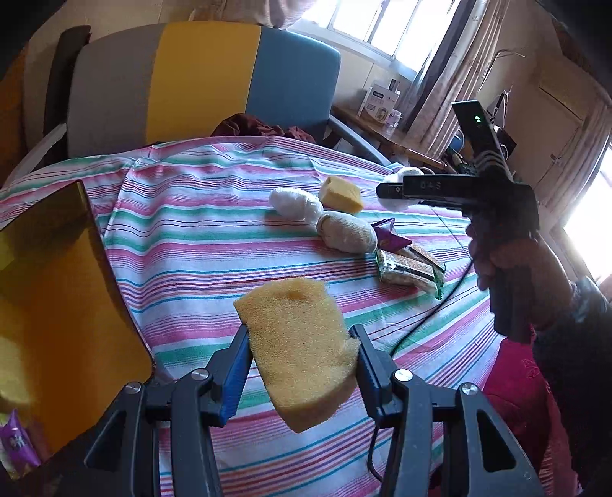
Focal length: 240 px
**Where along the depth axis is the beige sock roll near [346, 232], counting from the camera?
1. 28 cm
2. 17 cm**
1

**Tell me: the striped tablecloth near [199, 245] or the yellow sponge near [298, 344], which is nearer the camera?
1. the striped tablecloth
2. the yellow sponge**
2

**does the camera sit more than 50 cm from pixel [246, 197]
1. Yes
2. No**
2

